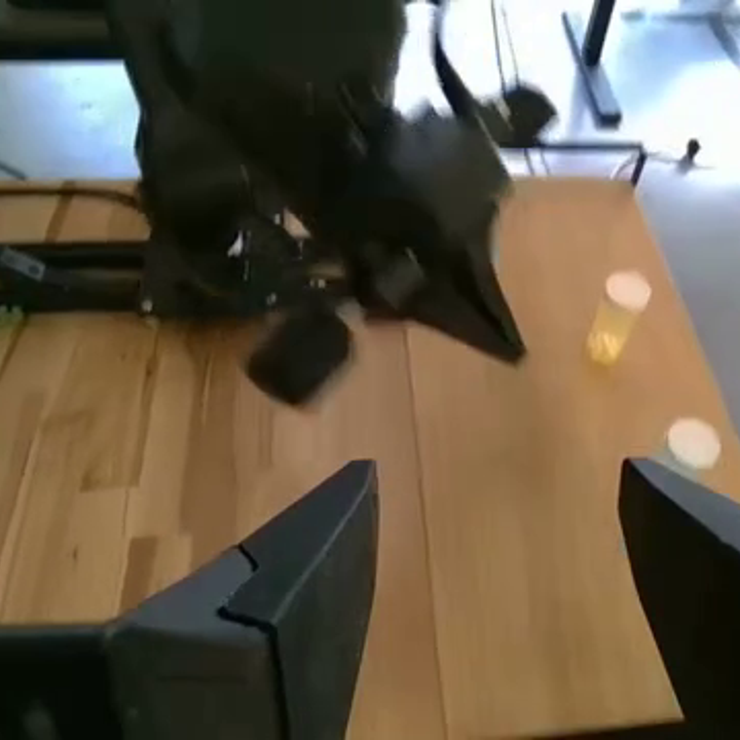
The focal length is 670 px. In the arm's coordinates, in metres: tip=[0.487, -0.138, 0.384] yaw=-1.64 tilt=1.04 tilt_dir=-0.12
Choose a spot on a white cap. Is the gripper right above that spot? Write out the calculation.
White cap: pixel (691, 434)
Spot straight below the gripper: below the image
Error right in the image ≈ 0.126 m
Error up in the image ≈ 0.131 m
Image right, in the arm's axes = (cos(yaw), sin(yaw)) = (cos(-1.64), sin(-1.64)) = (-0.069, -0.998)
Image up, in the arm's axes = (-sin(yaw), cos(yaw)) = (0.998, -0.069)
Move = error right × image right + error up × image up = 0.126 × (-0.069, -0.998) + 0.131 × (0.998, -0.069) = (0.122, -0.135) m
Goal = tip + move = (0.487, -0.138) + (0.122, -0.135) = (0.609, -0.273) m
Distance to move = √(0.122² + (-0.135)²) = 0.182 m
Lined up (within 0.02 m)? 0.182 ≥ 0.02, so no
